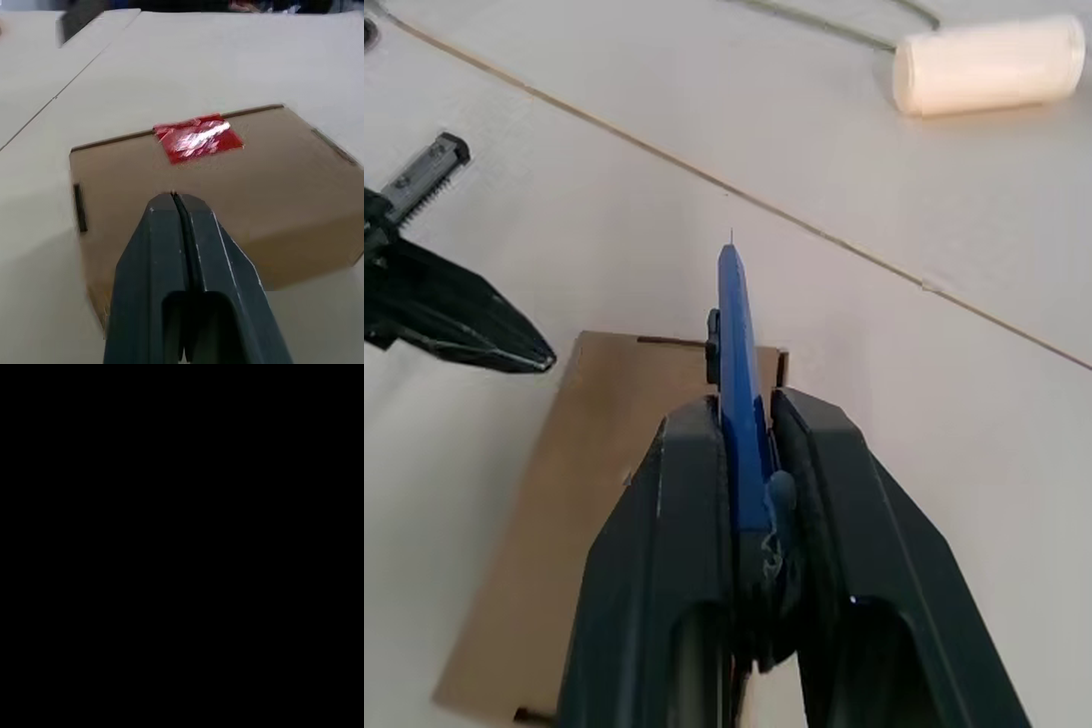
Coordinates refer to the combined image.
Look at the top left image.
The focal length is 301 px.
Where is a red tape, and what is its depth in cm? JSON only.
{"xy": [198, 139], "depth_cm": 16.8}
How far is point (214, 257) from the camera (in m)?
0.063
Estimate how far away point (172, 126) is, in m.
0.178
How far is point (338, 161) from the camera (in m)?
0.147
